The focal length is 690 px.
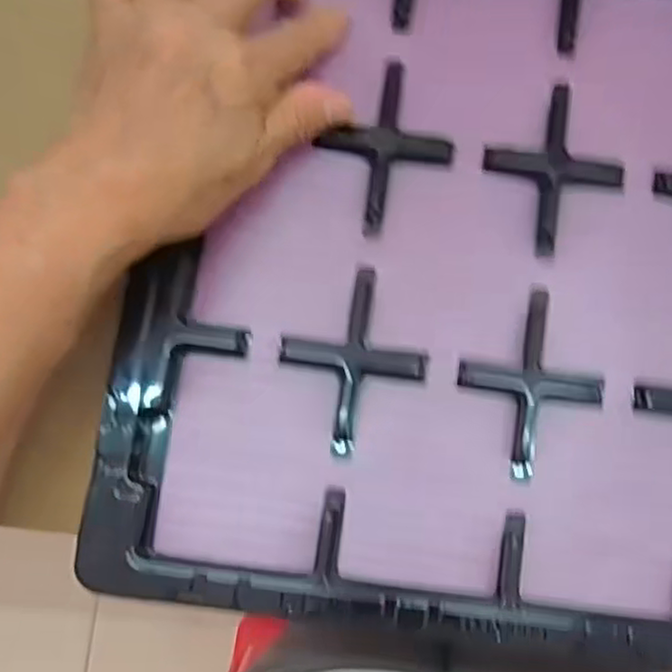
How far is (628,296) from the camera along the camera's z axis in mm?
322

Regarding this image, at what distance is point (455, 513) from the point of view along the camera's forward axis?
0.302 meters

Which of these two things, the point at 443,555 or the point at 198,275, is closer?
the point at 443,555

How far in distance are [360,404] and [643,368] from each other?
5.22 inches

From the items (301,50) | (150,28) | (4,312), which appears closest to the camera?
(4,312)

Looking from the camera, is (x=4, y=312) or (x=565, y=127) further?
(x=565, y=127)

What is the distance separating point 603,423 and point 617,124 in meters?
0.147

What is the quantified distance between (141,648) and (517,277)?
3.112 ft

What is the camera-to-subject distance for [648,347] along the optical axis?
1.035ft

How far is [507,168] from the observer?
342 mm

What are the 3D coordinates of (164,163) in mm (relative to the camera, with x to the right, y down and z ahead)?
(-66, -65, 299)

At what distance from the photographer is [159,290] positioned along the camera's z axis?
32.5 cm

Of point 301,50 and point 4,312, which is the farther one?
point 301,50

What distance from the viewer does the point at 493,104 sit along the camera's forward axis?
0.353 m

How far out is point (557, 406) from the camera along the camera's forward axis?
0.309 m

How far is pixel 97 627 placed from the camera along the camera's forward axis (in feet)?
3.304

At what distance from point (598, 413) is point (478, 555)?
85mm

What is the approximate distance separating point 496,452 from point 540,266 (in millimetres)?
91

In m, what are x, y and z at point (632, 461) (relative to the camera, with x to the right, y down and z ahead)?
(0.136, 0.058, 0.300)

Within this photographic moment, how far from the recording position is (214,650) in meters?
1.061

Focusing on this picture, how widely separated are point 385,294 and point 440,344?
1.39 inches

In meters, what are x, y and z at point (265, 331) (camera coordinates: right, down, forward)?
(-0.031, 0.001, 0.326)

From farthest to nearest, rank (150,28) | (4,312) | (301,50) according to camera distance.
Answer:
(301,50) → (150,28) → (4,312)
